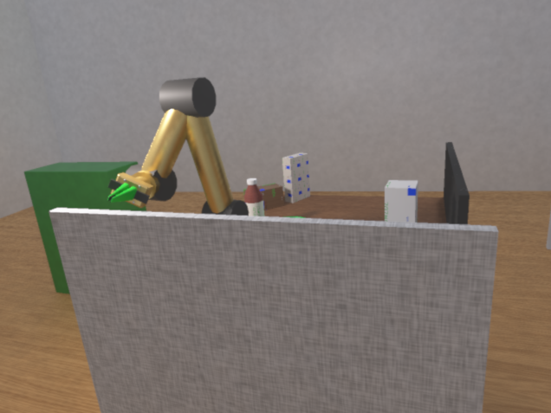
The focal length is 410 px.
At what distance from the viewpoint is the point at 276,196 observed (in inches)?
58.55

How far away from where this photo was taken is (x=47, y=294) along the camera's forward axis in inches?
98.30

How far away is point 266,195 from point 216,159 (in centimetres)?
48.2

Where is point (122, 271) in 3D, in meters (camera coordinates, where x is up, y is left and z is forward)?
(-0.117, 0.277, 0.734)

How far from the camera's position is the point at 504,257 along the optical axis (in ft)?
8.168

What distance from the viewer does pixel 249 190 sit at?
122.6 cm

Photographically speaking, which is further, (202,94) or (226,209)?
(226,209)

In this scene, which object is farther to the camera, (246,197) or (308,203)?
(308,203)

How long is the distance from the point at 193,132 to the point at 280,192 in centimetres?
58.7

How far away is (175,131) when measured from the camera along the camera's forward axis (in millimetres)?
945

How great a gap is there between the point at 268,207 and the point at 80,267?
0.800 m

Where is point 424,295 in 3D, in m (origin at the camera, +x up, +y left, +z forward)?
(-0.122, -0.204, 0.555)

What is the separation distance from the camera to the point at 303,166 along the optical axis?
1.547 m

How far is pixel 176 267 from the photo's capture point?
0.689 metres

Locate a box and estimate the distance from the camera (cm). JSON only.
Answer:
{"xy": [296, 177], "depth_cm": 152.7}

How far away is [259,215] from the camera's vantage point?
124.2 cm

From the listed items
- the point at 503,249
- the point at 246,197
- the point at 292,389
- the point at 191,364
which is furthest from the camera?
the point at 503,249
